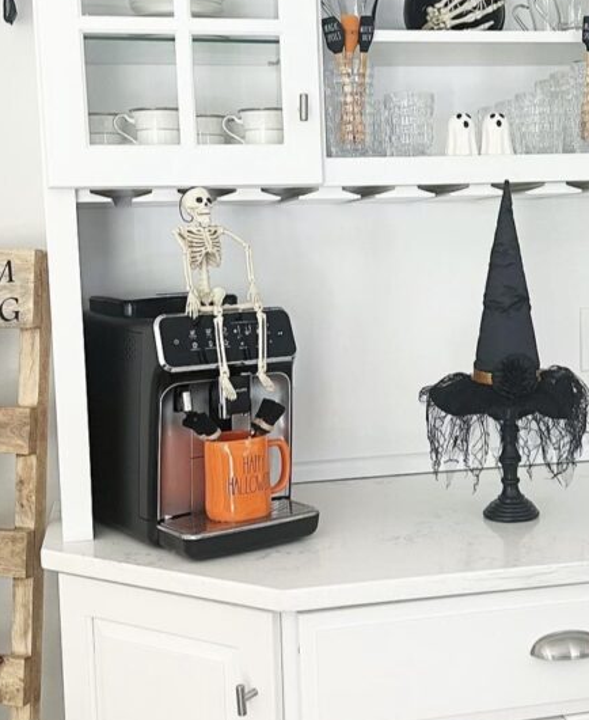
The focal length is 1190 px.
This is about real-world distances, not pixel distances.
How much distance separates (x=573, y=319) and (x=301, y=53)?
86 centimetres

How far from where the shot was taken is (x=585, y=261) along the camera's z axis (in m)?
2.40

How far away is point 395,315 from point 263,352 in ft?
1.71

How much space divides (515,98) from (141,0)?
26.5 inches

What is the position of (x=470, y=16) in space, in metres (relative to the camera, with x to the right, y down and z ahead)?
(0.31, -0.60, 2.06)

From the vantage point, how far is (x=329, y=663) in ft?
5.75

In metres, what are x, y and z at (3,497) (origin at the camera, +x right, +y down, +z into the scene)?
(-0.55, 0.26, 2.32)

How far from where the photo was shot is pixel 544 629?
1792 millimetres

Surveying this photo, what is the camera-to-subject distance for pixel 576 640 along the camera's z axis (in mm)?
1798

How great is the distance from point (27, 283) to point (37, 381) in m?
0.17

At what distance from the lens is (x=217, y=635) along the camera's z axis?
1811mm

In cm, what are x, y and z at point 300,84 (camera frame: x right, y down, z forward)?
(1, -45, 192)

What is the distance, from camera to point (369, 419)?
2.38m

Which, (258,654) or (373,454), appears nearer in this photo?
(258,654)

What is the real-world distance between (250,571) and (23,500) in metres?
0.55

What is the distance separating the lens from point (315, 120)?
1.93 metres

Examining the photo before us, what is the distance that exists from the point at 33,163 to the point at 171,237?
289mm

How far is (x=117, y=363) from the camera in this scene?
6.49 feet

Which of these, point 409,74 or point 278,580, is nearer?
point 278,580

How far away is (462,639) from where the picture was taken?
1.78 m
